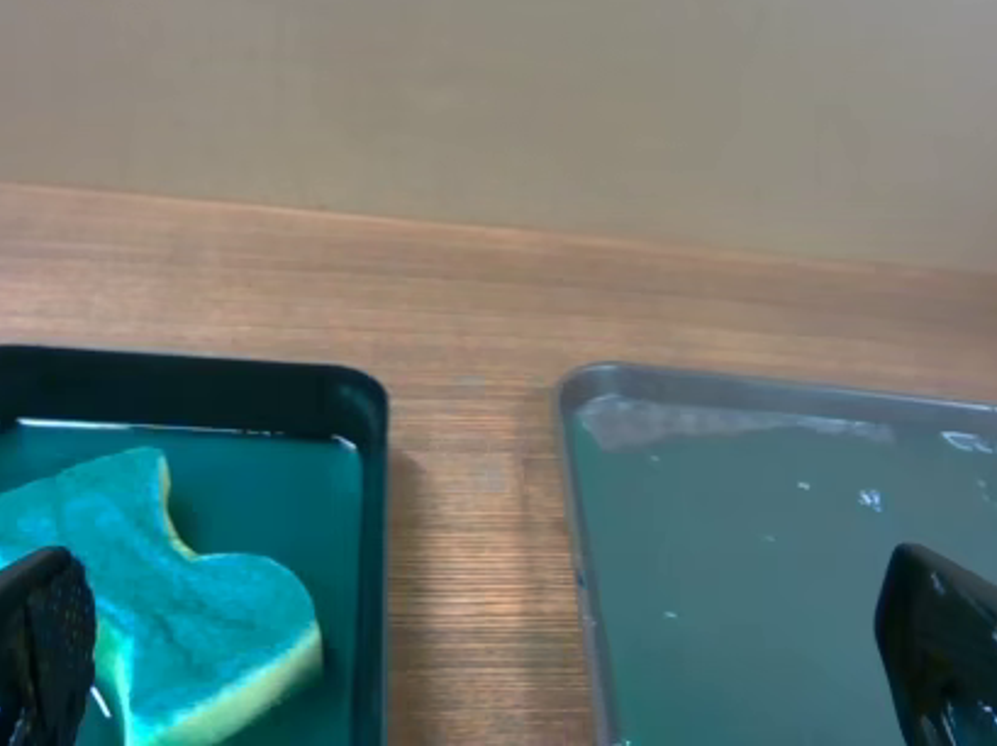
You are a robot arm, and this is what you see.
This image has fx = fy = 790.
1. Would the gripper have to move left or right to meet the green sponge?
Left
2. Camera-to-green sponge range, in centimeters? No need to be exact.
24 cm
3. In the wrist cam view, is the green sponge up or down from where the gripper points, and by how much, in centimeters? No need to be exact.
12 cm down
